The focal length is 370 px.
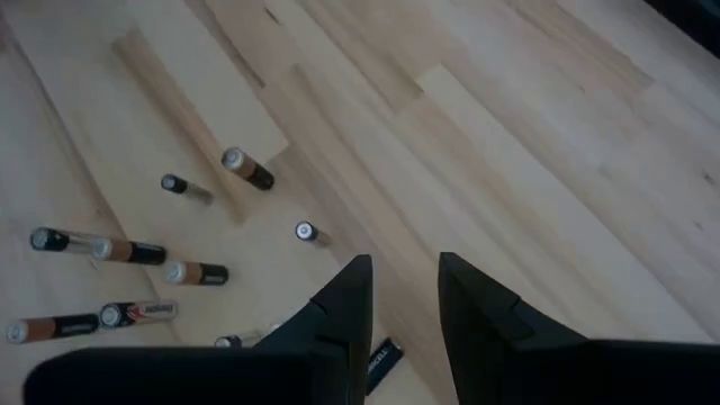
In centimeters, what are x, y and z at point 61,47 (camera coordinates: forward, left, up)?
(30.6, 25.4, 13.3)

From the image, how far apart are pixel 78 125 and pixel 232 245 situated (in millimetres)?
169

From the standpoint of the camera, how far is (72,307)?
253mm

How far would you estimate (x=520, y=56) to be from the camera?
25.0 cm

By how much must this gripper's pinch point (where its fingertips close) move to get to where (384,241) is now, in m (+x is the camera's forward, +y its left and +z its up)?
(0.126, -0.003, -0.004)

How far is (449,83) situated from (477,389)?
219mm

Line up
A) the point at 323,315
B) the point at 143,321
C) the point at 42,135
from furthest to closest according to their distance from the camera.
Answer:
the point at 42,135 → the point at 143,321 → the point at 323,315

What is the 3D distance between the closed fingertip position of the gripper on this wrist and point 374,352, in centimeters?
12.8

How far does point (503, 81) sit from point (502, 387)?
229 mm

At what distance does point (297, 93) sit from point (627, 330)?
0.841 ft

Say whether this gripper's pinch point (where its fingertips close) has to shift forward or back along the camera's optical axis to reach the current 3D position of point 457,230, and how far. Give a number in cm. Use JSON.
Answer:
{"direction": "forward", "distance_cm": 12.1}

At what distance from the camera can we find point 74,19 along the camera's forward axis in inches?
12.24

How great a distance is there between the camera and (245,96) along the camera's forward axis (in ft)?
0.892

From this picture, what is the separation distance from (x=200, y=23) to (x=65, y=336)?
0.245m

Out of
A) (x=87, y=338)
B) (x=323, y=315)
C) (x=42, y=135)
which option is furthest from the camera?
(x=42, y=135)

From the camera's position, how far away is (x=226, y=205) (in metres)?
0.255

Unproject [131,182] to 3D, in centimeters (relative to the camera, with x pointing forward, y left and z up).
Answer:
(26.9, 17.1, 1.7)

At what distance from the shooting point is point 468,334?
0.077 m

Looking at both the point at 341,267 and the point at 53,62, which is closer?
the point at 341,267

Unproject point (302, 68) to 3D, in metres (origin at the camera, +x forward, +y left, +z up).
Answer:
(0.271, 0.045, 0.102)

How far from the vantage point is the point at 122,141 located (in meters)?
0.278

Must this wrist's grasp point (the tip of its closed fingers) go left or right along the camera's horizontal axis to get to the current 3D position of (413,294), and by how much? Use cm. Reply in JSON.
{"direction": "right", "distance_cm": 2.1}

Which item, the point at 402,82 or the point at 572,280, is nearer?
the point at 572,280

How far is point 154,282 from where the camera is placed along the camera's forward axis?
24.9 centimetres

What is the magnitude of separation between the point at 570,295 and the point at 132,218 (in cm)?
29.6

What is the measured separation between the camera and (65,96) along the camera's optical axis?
294 mm

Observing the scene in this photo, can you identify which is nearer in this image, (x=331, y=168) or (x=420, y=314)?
(x=420, y=314)
